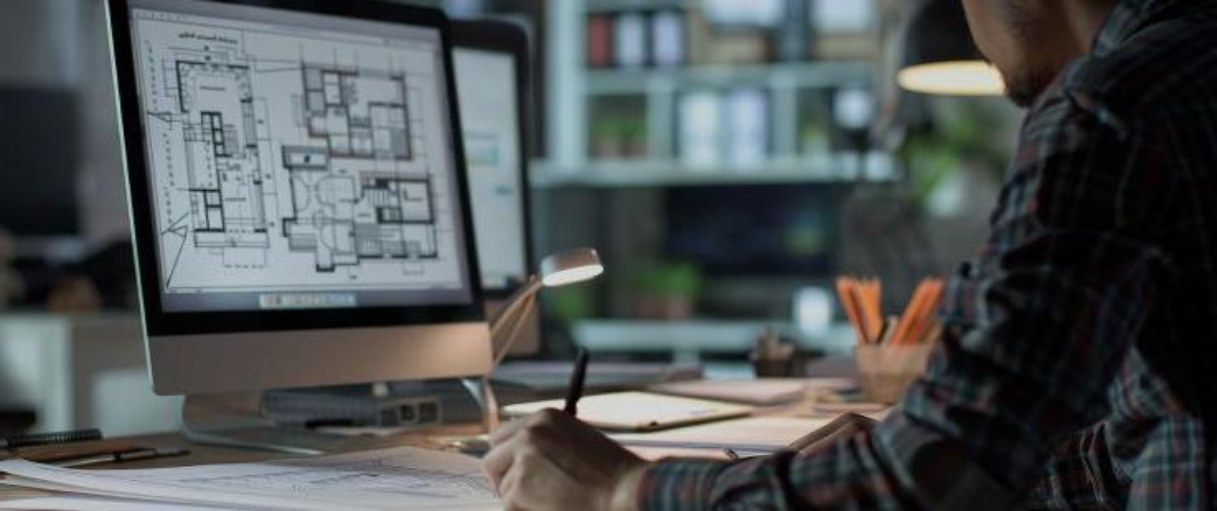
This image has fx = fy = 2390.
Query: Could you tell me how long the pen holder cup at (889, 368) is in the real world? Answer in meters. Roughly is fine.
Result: 0.1
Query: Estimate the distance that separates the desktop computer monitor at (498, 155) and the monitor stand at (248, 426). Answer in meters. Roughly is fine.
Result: 0.6
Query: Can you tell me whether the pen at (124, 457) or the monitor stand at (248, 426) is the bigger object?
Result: monitor stand
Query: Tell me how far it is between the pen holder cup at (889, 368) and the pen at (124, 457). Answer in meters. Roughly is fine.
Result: 1.0
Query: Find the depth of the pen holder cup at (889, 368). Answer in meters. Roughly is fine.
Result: 3.0
